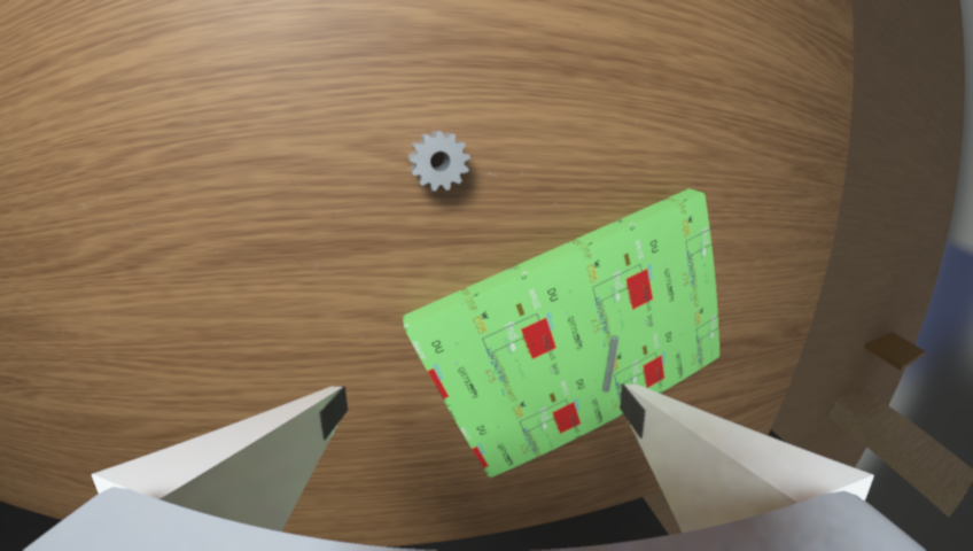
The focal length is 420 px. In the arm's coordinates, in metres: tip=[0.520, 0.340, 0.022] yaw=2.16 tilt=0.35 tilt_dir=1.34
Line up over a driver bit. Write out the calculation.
Driver bit: at (609, 363)
Spot straight below the gripper: (441, 293)
Gap right in the image ≈ 0.110 m
Gap up in the image ≈ -0.057 m
Image right, in the arm's axes = (cos(yaw), sin(yaw)) = (cos(2.16), sin(2.16)) = (-0.556, 0.831)
Image up, in the arm's axes = (-sin(yaw), cos(yaw)) = (-0.831, -0.556)
Move = gap right × image right + gap up × image up = 0.110 × (-0.556, 0.831) + (-0.057) × (-0.831, -0.556) = (-0.014, 0.123) m
Target = tip + move = (0.520, 0.340) + (-0.014, 0.123) = (0.506, 0.463) m
Length of the move = √((-0.014)² + 0.123²) = 0.124 m
Lined up already (within 0.02 m)? 0.124 ≥ 0.02, so no
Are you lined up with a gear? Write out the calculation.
Gear: at (449, 162)
Spot straight below the gripper: (441, 293)
Gap right in the image ≈ 0.006 m
Gap up in the image ≈ 0.080 m
Image right, in the arm's axes = (cos(yaw), sin(yaw)) = (cos(2.16), sin(2.16)) = (-0.556, 0.831)
Image up, in the arm's axes = (-sin(yaw), cos(yaw)) = (-0.831, -0.556)
Move = gap right × image right + gap up × image up = 0.006 × (-0.556, 0.831) + 0.080 × (-0.831, -0.556) = (-0.070, -0.039) m
Target = tip + move = (0.520, 0.340) + (-0.070, -0.039) = (0.450, 0.301) m
Length of the move = √((-0.070)² + (-0.039)²) = 0.080 m
Lined up (within 0.02 m)? 0.080 ≥ 0.02, so no
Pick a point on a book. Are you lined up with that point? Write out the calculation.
Book: at (560, 328)
Spot straight below the gripper: (441, 293)
Gap right in the image ≈ 0.073 m
Gap up in the image ≈ -0.026 m
Image right, in the arm's axes = (cos(yaw), sin(yaw)) = (cos(2.16), sin(2.16)) = (-0.556, 0.831)
Image up, in the arm's axes = (-sin(yaw), cos(yaw)) = (-0.831, -0.556)
Move = gap right × image right + gap up × image up = 0.073 × (-0.556, 0.831) + (-0.026) × (-0.831, -0.556) = (-0.019, 0.075) m
Target = tip + move = (0.520, 0.340) + (-0.019, 0.075) = (0.501, 0.415) m
Length of the move = √((-0.019)² + 0.075²) = 0.077 m
Lined up (within 0.02 m)? 0.077 ≥ 0.02, so no
